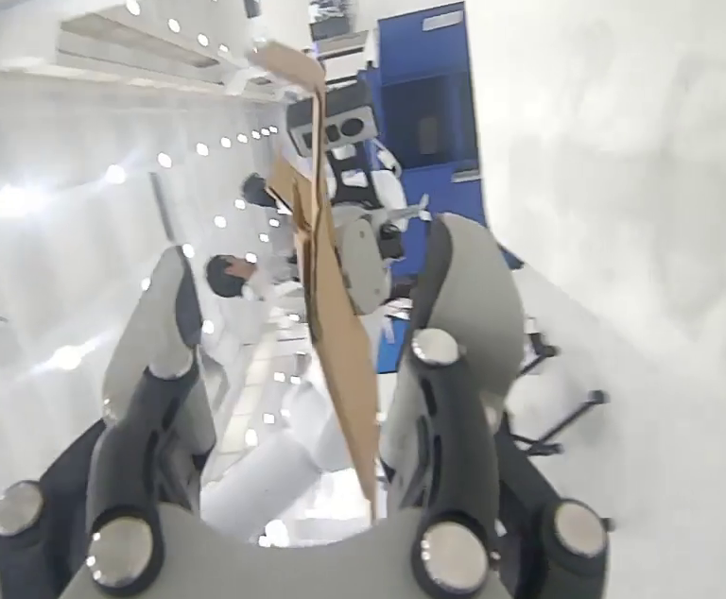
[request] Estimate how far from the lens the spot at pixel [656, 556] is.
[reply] roughly 1749 millimeters
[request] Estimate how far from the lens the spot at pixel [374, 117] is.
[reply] roughly 319 millimeters
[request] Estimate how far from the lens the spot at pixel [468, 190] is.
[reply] roughly 1327 millimeters
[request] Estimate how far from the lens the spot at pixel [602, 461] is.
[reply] roughly 2035 millimeters
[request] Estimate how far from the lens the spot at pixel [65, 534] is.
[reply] roughly 67 millimeters
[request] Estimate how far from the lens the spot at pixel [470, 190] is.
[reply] roughly 1327 millimeters
